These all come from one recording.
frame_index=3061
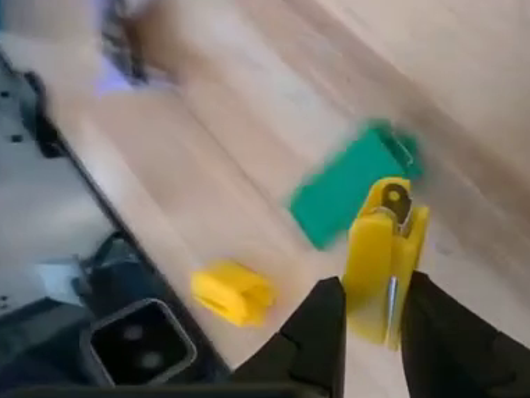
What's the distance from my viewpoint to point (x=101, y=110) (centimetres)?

27.4

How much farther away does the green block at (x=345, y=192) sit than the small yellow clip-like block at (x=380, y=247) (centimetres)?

3.0

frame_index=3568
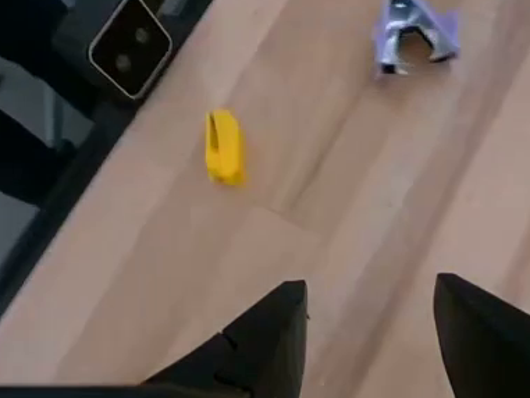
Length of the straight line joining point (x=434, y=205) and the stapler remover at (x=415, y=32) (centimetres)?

10.0

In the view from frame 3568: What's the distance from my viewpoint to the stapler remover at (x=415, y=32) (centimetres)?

24.9

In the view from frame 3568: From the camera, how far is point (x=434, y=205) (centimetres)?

22.6

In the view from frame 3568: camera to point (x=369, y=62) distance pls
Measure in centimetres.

25.9

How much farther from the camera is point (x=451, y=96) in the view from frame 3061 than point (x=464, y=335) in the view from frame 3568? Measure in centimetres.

3.0

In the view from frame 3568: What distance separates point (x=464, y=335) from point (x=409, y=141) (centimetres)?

17.3

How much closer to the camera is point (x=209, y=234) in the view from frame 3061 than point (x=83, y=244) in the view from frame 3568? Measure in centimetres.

4.2

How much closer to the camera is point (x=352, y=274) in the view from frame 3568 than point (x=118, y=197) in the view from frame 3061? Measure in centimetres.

6.6

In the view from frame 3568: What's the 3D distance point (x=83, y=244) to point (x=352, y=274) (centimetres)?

15.1

